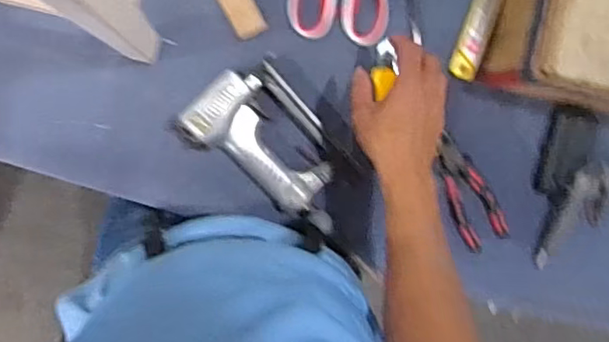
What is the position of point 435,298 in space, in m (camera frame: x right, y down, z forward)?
(0.112, 0.110, 0.506)

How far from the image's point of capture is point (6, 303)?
4.544ft

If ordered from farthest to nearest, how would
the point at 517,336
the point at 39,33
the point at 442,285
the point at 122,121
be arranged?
the point at 517,336 → the point at 122,121 → the point at 39,33 → the point at 442,285

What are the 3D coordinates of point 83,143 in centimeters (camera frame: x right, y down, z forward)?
(-25.4, -3.2, 64.3)

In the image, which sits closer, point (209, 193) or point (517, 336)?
point (209, 193)

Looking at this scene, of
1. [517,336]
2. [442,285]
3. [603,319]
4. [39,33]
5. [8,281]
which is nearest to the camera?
[442,285]

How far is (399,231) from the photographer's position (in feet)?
1.718

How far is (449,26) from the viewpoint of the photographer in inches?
26.39

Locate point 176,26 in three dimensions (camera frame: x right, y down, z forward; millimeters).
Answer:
(-148, -167, 641)

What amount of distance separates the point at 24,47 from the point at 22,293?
99.8 centimetres

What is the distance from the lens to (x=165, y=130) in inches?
26.27

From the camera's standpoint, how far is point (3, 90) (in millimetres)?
592

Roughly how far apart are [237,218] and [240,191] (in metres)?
0.066

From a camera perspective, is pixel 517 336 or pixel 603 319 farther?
pixel 517 336

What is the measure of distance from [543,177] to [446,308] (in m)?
0.287

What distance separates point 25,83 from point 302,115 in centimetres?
30.5

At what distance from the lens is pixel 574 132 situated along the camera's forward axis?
26.85 inches

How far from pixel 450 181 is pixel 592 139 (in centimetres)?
17.0

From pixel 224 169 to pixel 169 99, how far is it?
0.104m

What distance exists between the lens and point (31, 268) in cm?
140.4

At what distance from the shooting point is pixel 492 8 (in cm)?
66.8

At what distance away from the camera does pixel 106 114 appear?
648 millimetres

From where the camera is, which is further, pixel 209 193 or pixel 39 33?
pixel 209 193
